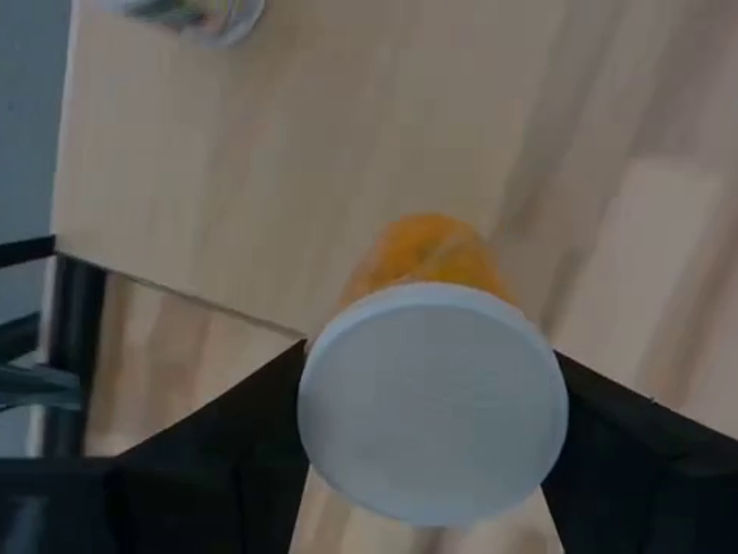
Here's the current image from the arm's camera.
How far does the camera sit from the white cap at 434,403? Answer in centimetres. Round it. 8 centimetres
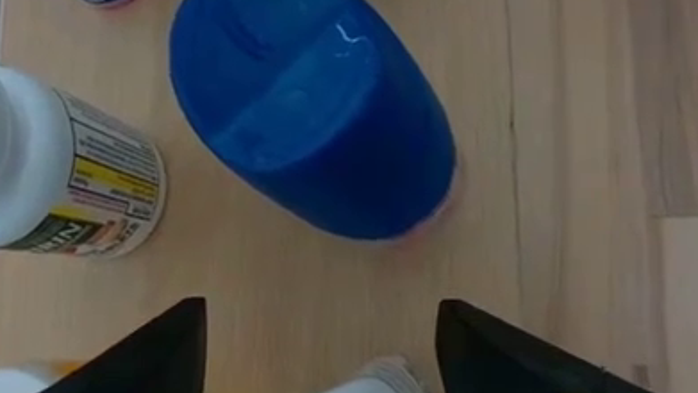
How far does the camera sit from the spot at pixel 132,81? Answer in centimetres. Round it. 22 centimetres
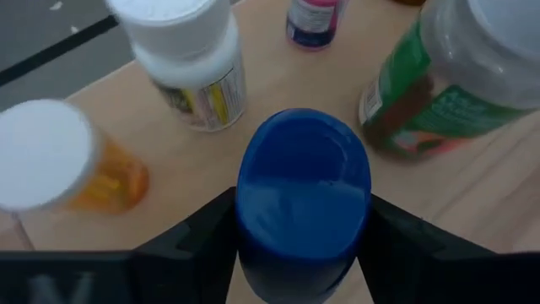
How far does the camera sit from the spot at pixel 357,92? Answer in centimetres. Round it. 19 centimetres
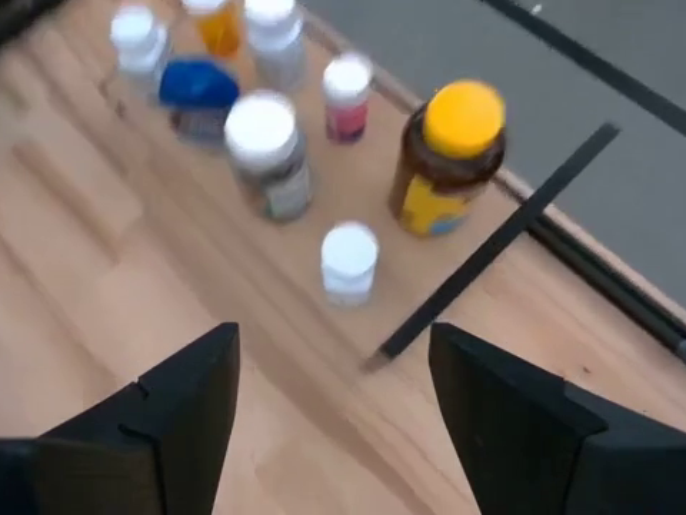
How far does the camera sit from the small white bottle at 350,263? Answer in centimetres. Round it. 33 centimetres
